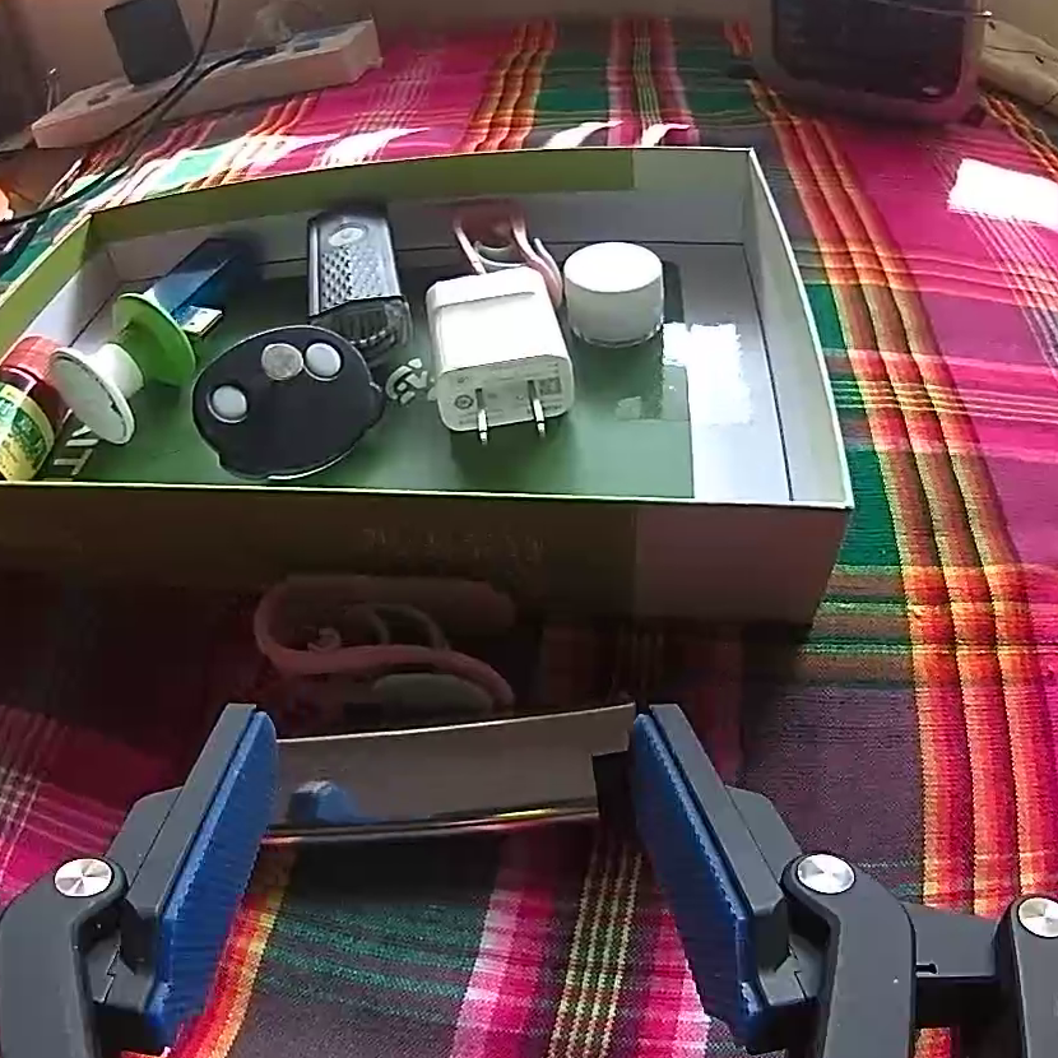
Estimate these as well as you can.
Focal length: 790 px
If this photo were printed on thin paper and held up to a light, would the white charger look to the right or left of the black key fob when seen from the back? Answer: left
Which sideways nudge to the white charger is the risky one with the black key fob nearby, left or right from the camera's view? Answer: left
